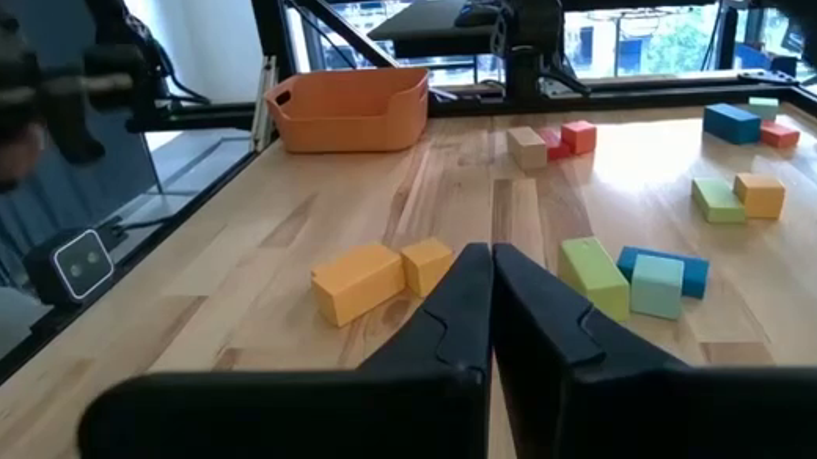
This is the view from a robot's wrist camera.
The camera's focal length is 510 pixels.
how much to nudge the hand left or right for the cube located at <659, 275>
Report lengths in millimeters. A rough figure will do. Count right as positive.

127

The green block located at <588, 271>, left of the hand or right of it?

right

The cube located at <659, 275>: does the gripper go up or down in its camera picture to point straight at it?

down

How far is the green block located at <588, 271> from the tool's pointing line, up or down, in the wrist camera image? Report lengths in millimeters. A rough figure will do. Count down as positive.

122

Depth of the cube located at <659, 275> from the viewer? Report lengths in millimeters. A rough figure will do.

330

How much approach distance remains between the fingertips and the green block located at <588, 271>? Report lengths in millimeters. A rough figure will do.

201

